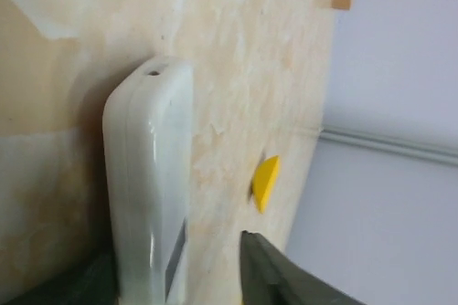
L/R offset to the small yellow block @ x=264, y=178 ... Right: 7.2 cm.
the small yellow block @ x=264, y=178 depth estimate ... 35.5 cm.
